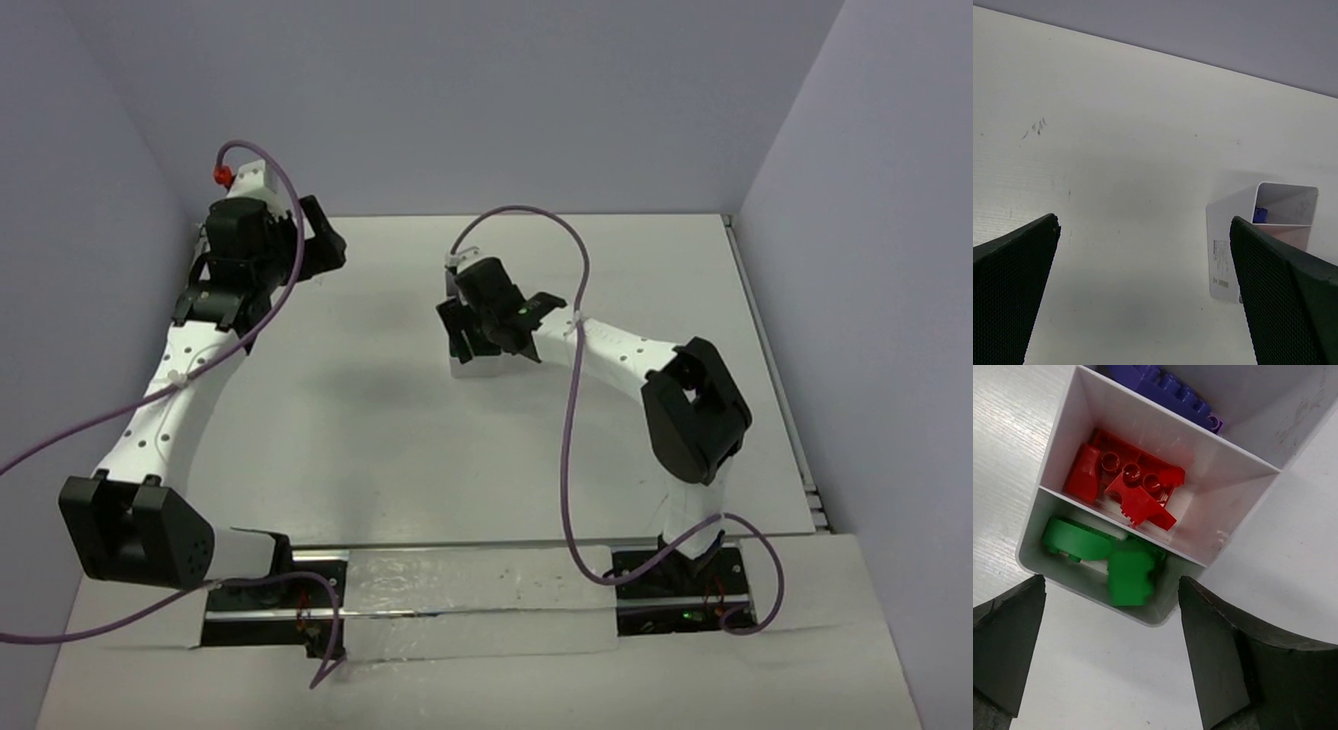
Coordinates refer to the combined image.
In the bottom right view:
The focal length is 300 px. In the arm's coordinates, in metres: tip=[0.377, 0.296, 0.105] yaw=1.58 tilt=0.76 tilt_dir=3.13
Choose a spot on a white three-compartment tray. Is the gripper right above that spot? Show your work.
White three-compartment tray: at (1071, 580)
Going straight down, the gripper lands at: (1111, 571)
Gap right in the picture ~ -0.025 m
Gap up in the picture ~ -0.007 m
Picture right, in the arm's axes = (cos(yaw), sin(yaw)) = (cos(1.58), sin(1.58)) = (-0.009, 1.000)
Picture up, in the arm's axes = (-sin(yaw), cos(yaw)) = (-1.000, -0.009)
Move = gap right * picture right + gap up * picture up = -0.025 * (-0.009, 1.000) + (-0.007) * (-1.000, -0.009) = (0.007, -0.025) m
New position = tip + move = (0.377, 0.296) + (0.007, -0.025) = (0.384, 0.271) m
Distance to move = sqrt(0.007**2 + (-0.025)**2) = 0.026 m
Lined up (within 0.02 m)? 0.026 >= 0.02, so no
